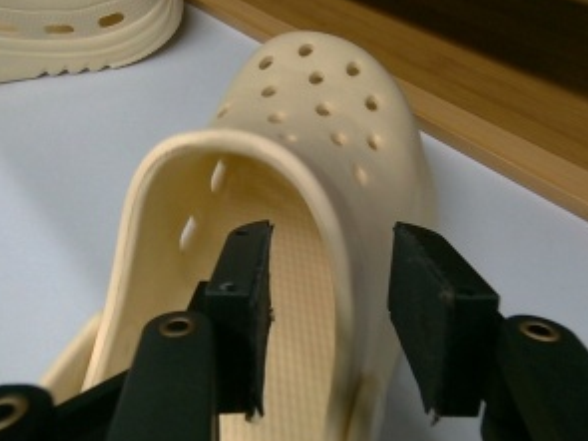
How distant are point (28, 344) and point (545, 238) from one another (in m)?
0.24

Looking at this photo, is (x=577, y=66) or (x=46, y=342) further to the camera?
(x=577, y=66)

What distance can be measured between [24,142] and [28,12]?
8.7 centimetres

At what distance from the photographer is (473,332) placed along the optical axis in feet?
0.23

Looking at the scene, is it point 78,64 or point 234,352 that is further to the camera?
point 78,64

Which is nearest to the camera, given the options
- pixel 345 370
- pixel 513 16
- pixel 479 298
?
pixel 479 298

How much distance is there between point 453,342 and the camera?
0.235 feet

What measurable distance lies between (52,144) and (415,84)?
0.23 meters

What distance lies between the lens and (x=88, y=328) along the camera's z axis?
18.9cm

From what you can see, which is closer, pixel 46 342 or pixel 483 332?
pixel 483 332

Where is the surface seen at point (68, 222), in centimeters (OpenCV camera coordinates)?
(-12.4, 0.1, 23.6)

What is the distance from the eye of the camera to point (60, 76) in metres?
0.32

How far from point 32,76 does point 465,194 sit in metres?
0.31

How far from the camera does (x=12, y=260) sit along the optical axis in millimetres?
225

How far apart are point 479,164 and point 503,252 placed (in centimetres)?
5.4

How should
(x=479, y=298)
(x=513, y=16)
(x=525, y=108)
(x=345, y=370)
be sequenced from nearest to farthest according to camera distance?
(x=479, y=298) → (x=345, y=370) → (x=525, y=108) → (x=513, y=16)

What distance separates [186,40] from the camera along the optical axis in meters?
0.32

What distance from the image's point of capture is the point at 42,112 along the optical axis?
11.62 inches

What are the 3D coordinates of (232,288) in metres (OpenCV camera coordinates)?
(-0.011, 0.012, 0.074)

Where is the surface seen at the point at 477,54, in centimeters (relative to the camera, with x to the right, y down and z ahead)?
(11.7, -10.5, 27.7)

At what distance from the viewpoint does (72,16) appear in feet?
0.94

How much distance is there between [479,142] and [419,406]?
0.452ft

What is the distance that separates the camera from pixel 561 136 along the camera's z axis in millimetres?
230
